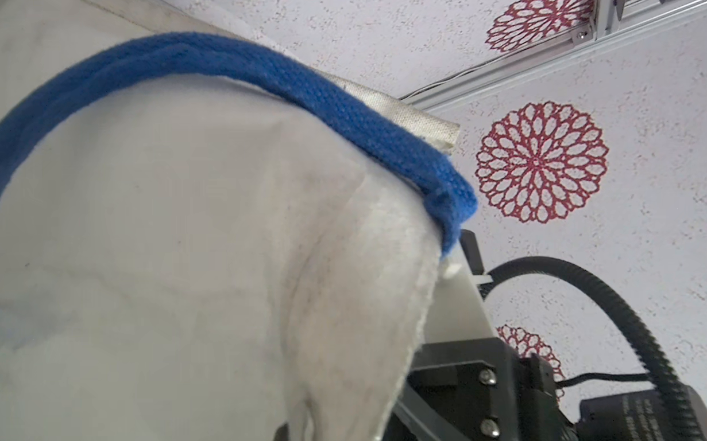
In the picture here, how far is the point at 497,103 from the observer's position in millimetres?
787

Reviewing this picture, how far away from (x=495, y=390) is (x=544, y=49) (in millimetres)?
696

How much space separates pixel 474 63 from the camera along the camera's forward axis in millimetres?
747

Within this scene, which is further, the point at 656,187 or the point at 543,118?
the point at 543,118

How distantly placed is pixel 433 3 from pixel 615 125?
37.7 cm

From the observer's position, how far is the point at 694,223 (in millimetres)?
641

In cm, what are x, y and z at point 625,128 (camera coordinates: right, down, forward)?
(43.8, -14.0, 68.4)

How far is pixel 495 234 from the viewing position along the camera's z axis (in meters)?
0.791

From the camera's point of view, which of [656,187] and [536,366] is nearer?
[536,366]

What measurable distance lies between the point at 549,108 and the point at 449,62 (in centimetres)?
19.7

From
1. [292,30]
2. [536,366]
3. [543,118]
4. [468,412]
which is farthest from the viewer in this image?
[543,118]

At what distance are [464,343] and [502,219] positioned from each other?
0.630 m

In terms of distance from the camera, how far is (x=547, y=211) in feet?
2.442

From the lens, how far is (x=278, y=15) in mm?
498

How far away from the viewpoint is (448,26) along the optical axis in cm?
61.3

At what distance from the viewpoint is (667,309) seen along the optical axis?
2.151 feet

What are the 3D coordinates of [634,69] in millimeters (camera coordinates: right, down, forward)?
(448, -228, 679)

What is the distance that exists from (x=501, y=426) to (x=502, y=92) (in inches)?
28.38

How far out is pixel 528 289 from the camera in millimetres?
763

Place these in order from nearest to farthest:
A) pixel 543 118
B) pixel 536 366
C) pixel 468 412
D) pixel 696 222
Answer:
pixel 468 412 < pixel 536 366 < pixel 696 222 < pixel 543 118

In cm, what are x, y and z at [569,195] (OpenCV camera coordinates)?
(37.4, -4.1, 72.6)

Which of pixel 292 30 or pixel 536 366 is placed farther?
pixel 292 30

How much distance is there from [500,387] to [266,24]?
491 millimetres
